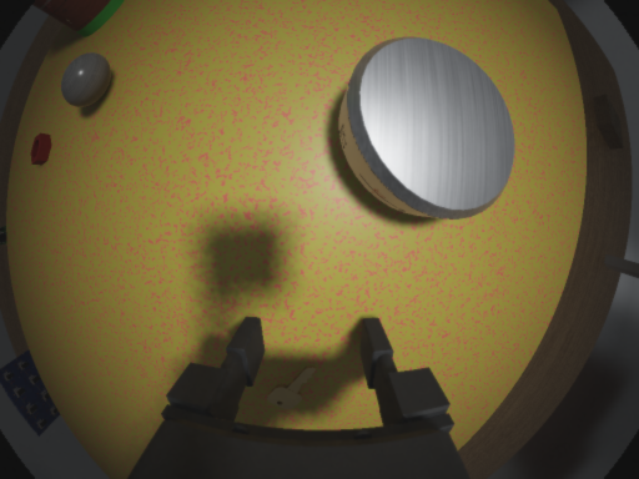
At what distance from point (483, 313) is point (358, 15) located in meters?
0.210

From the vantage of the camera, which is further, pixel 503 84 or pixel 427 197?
pixel 503 84

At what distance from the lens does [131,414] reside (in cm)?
13.3

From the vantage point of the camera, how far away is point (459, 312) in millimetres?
123

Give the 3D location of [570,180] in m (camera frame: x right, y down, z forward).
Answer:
(0.226, -0.053, 0.113)

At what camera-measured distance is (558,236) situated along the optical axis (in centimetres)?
12.0

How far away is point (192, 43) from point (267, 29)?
0.048 metres

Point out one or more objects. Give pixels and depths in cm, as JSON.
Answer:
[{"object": "can", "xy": [426, 130], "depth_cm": 7.2}]

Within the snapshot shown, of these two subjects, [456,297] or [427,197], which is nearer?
[427,197]

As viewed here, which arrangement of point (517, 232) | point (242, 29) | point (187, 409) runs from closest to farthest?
point (187, 409), point (242, 29), point (517, 232)

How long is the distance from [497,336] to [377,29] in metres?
0.227

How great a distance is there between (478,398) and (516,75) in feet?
0.907

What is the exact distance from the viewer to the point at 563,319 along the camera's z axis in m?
1.089

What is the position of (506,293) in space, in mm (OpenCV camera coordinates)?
(133, 39, 124)

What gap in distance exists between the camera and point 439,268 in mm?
118

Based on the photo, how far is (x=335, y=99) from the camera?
4.01 inches

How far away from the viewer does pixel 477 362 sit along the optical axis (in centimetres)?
13.2

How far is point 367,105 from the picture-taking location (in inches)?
2.77
